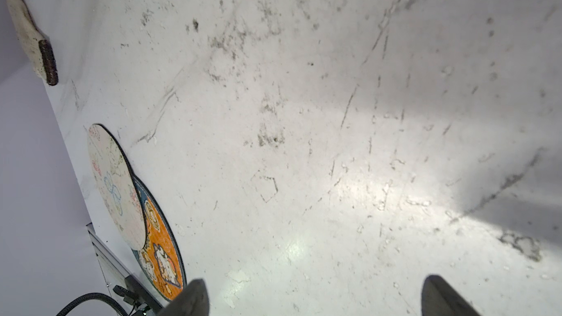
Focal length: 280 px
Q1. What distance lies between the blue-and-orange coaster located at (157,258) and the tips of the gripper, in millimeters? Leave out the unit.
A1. 345

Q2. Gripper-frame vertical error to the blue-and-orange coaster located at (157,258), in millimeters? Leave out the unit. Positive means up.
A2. -203

